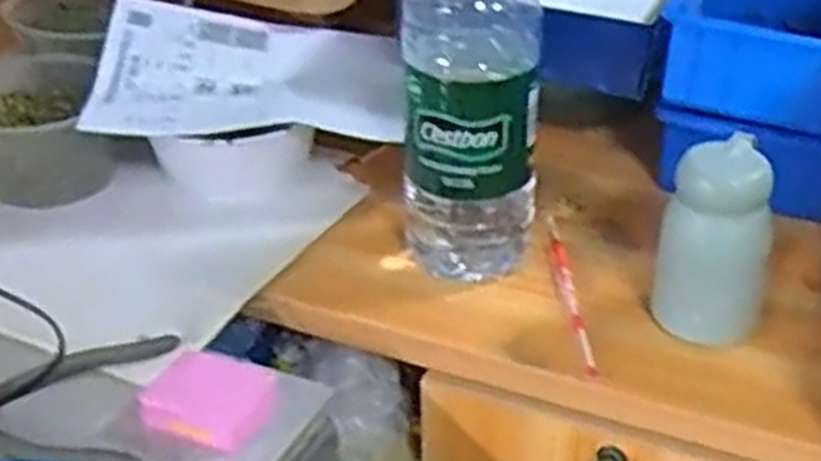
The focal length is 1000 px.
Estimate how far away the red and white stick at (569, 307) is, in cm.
76.8
